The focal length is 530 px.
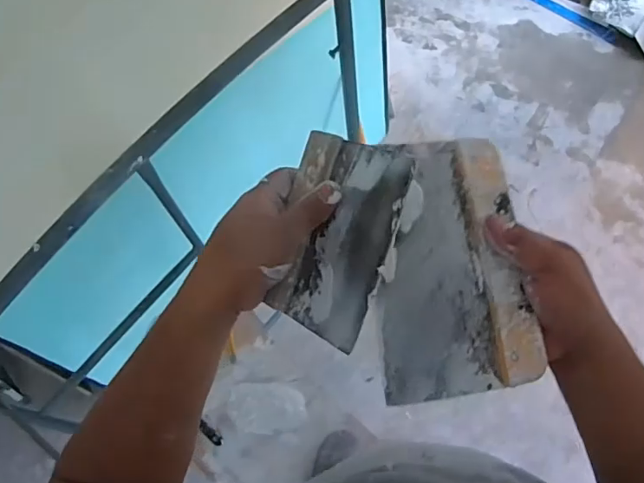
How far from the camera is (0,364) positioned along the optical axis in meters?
2.097

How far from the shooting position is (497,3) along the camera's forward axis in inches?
114.72

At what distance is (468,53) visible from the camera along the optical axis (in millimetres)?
2733

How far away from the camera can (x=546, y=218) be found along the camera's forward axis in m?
2.310

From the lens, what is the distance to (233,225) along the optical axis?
0.407 metres

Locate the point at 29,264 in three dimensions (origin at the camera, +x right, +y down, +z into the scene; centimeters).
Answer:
(-50.2, 5.4, 81.6)

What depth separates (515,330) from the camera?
35.5 cm

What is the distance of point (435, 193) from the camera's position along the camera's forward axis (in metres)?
0.397

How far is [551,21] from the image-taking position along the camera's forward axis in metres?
2.755

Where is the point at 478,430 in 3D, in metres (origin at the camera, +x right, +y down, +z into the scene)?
(0.643, 0.811, 2.071)

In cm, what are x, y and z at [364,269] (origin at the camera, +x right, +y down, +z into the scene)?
(2.9, 2.0, 37.3)

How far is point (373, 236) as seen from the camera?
0.372m
